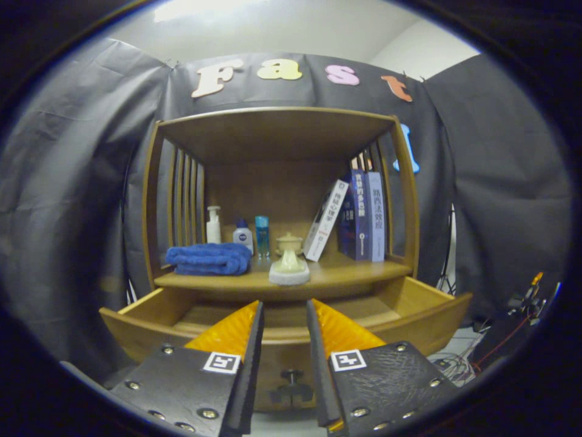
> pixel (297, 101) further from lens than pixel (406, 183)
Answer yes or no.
yes
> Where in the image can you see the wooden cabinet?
(406, 200)
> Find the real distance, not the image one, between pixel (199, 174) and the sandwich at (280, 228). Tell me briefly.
I don't see a sandwich.
